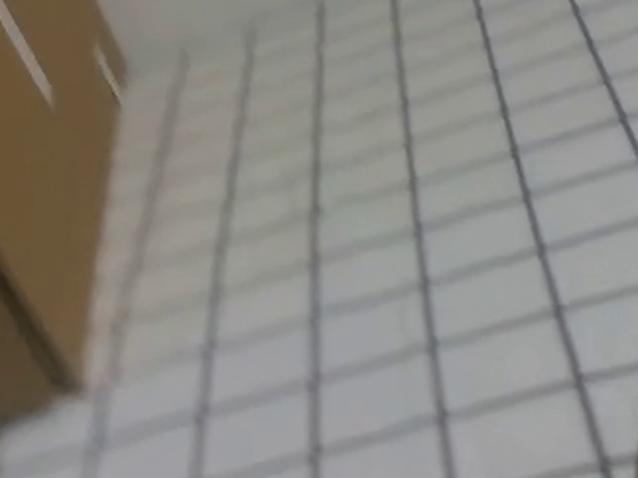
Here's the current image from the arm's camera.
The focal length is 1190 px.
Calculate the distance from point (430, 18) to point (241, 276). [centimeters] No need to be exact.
Straight line: 22 cm.

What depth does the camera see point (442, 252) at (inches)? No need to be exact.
The camera is 19 in from point (442, 252).

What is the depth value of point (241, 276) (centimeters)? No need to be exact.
About 53 cm.

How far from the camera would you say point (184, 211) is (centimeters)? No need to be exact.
The depth is 60 cm.

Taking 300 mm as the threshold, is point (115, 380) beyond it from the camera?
yep

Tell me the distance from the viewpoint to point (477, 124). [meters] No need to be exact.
I'd estimate 0.55 m.

